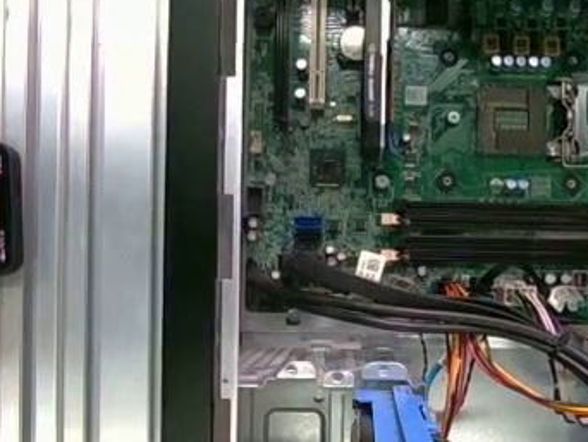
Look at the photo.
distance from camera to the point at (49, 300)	0.432 m
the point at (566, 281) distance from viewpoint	0.379 m
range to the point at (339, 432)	0.407 m
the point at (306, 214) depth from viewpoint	0.405 m
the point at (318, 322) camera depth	0.408 m
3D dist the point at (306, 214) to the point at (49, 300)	0.169 m
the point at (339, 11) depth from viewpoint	0.410 m
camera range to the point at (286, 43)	0.412 m
